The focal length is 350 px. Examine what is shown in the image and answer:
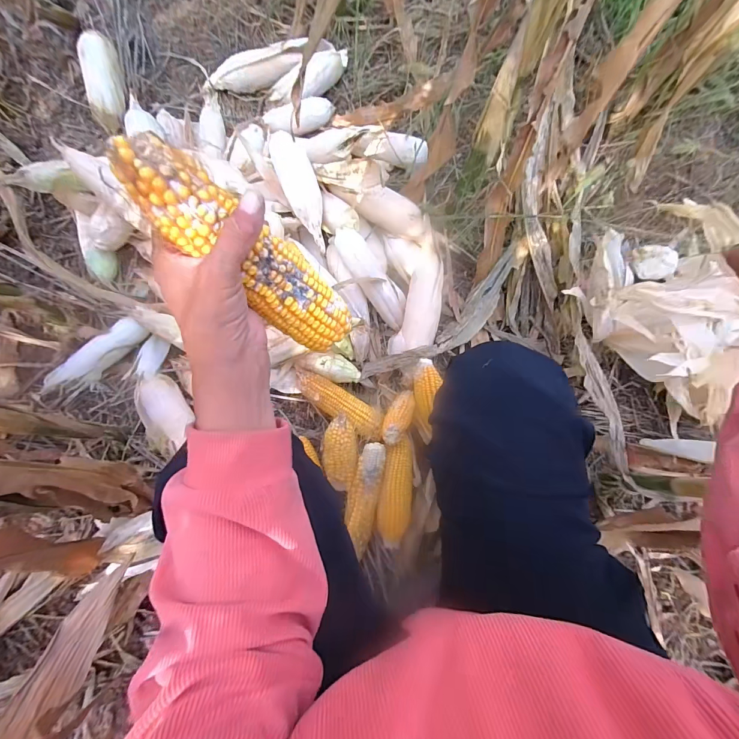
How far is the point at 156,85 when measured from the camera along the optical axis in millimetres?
792

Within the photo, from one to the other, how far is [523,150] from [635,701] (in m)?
0.609

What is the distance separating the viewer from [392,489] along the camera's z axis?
0.608 meters

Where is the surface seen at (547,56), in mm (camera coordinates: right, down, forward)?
(222, -390, 433)

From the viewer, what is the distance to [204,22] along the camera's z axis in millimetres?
852

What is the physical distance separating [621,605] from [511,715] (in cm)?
25.6

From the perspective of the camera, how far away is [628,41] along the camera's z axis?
37.8cm

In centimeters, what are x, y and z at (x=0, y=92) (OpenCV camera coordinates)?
(-81.6, -61.3, 76.8)

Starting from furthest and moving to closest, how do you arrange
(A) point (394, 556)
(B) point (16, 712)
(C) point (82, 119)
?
(C) point (82, 119)
(A) point (394, 556)
(B) point (16, 712)

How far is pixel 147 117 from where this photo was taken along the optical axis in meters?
0.640

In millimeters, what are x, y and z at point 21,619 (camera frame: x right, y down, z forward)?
(-536, 385, 536)

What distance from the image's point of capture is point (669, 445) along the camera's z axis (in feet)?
2.037

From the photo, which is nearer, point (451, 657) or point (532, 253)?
point (451, 657)

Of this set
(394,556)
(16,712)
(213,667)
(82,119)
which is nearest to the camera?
(213,667)

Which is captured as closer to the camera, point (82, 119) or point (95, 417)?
point (95, 417)

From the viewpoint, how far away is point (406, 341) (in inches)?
26.39

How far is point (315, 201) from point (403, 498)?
0.566 m

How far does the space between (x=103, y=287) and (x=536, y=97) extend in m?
0.808

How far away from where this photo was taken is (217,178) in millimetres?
646

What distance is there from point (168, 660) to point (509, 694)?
0.195 meters

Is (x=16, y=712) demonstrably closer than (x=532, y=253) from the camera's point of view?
Yes

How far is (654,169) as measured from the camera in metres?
0.790

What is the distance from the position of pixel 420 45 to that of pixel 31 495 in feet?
3.455
